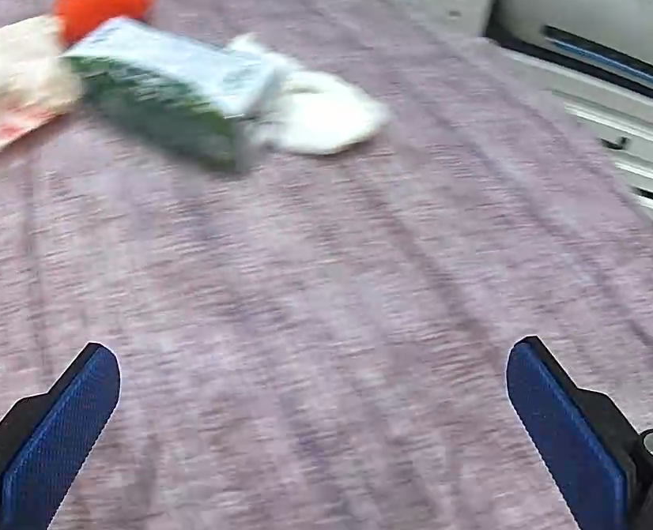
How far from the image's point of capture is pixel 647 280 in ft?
0.75

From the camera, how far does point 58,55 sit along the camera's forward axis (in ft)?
0.79

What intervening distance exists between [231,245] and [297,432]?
0.09 metres

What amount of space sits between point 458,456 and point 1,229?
0.23m

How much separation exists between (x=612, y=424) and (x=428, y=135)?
236 mm

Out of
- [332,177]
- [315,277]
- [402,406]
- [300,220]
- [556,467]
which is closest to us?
[556,467]

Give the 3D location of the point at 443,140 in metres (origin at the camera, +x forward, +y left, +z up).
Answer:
(0.284, -0.072, 0.075)

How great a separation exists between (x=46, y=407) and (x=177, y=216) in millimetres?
151

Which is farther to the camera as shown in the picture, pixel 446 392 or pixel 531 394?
pixel 446 392

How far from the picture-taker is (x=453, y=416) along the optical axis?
0.571ft

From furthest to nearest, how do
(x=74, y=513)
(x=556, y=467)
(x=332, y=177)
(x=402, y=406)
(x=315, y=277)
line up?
1. (x=332, y=177)
2. (x=315, y=277)
3. (x=402, y=406)
4. (x=74, y=513)
5. (x=556, y=467)

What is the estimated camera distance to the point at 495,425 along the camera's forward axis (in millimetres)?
172

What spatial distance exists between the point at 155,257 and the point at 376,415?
0.12 meters

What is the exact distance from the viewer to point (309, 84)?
267mm

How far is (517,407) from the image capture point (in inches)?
4.26

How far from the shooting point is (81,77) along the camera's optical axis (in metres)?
0.23

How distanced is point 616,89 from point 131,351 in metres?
0.75

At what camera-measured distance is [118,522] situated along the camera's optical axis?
0.13 meters

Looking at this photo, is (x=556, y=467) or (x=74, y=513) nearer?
(x=556, y=467)

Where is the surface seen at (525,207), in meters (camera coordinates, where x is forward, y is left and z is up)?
(0.253, -0.111, 0.030)

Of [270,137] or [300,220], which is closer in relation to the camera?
[300,220]

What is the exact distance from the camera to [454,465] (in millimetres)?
162

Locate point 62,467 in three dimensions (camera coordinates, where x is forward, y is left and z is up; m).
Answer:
(0.080, 0.051, -0.042)
